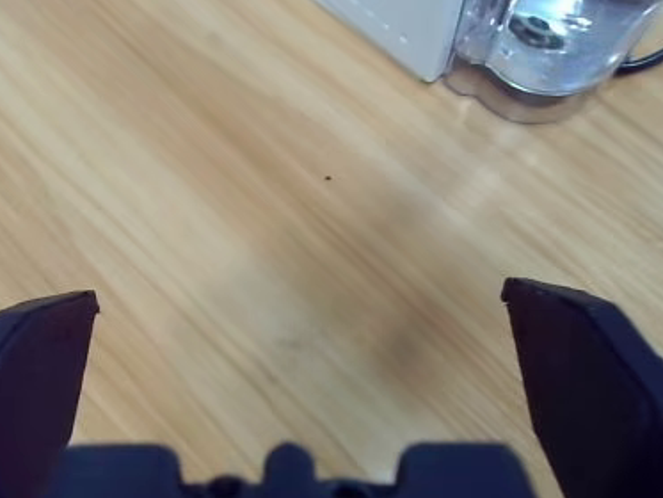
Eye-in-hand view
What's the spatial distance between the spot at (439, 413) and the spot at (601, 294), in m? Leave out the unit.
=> 0.097
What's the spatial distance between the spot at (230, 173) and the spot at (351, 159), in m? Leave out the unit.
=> 0.066
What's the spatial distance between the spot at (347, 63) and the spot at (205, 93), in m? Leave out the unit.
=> 0.082
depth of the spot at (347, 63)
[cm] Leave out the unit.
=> 31.3
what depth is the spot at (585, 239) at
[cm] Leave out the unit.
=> 27.4
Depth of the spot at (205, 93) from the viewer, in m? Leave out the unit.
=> 0.311
